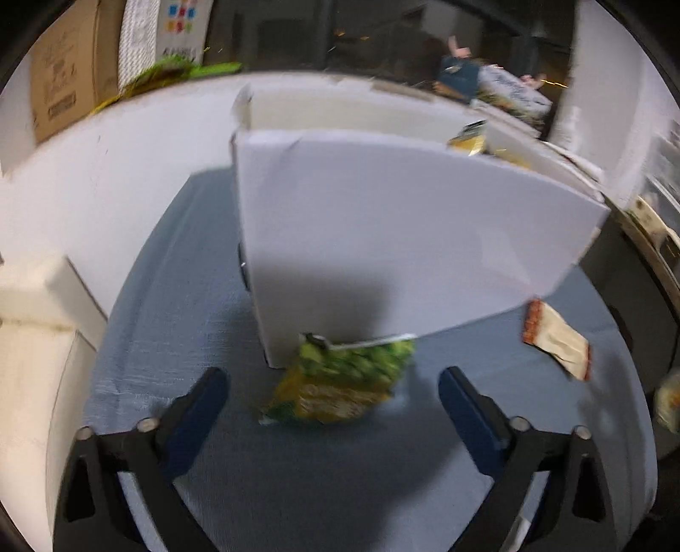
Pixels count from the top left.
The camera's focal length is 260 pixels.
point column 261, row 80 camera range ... 22.3 cm.
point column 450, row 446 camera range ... 11.5 cm.
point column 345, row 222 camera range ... 7.5 cm.
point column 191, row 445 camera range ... 6.8 cm.
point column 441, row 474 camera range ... 10.4 cm.
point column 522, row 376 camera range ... 14.6 cm.
